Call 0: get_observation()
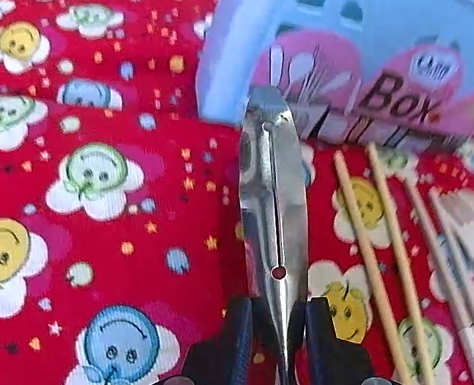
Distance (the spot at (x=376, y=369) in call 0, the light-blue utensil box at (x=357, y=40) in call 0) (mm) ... 140
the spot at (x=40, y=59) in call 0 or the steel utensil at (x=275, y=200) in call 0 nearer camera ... steel utensil at (x=275, y=200) in call 0
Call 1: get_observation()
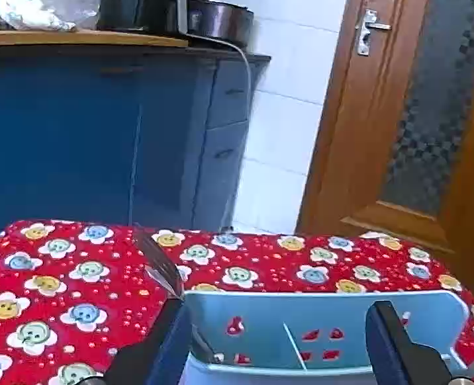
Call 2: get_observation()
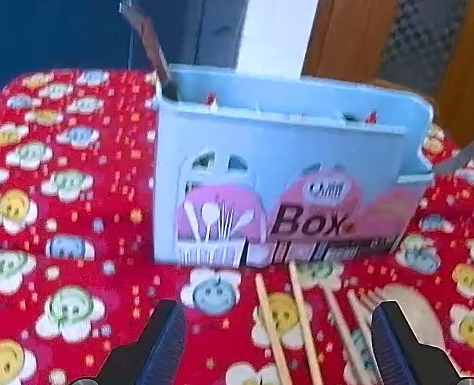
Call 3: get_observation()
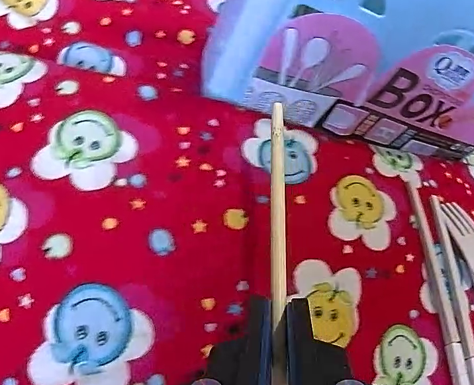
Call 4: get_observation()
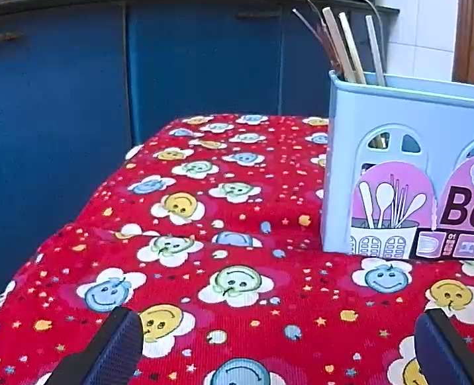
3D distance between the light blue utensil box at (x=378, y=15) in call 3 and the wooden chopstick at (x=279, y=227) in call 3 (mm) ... 96
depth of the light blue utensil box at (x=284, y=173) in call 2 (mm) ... 229
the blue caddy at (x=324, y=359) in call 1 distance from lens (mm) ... 258
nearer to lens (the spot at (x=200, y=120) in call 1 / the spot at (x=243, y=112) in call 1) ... spot at (x=200, y=120) in call 1
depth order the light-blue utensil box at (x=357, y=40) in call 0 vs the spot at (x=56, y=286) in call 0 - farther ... light-blue utensil box at (x=357, y=40) in call 0
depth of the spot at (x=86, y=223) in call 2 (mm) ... 291
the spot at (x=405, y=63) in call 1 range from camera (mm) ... 1377
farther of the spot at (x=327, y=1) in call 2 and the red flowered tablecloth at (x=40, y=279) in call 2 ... spot at (x=327, y=1) in call 2
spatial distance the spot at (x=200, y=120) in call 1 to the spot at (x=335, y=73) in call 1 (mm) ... 575
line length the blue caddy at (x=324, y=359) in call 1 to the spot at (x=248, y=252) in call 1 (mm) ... 236
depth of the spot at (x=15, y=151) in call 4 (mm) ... 588
